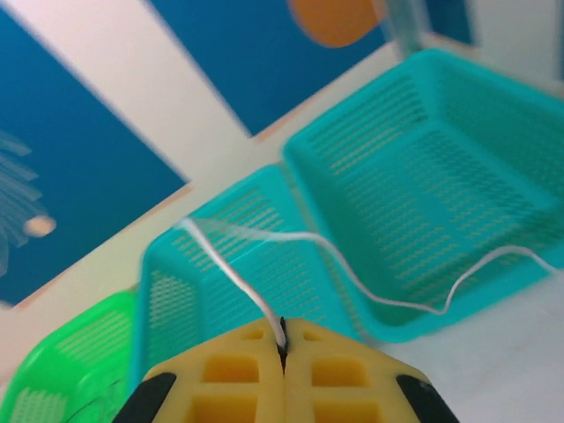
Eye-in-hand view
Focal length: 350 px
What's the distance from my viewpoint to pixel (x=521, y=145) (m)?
Roughly 0.378m.
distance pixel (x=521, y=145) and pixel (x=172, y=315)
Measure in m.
Roughly 0.488m.
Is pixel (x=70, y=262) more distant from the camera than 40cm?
Yep.
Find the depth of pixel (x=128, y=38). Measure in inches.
Roughly 16.5in.
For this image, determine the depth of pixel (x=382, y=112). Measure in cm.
Roughly 51.6cm.
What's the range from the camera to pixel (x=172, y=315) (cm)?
Roughly 49.3cm.
